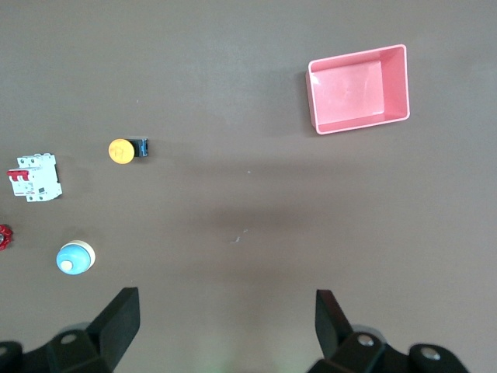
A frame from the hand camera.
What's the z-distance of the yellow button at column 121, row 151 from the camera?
~18 inches
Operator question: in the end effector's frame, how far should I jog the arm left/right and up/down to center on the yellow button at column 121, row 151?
left: 7 inches / up: 3 inches
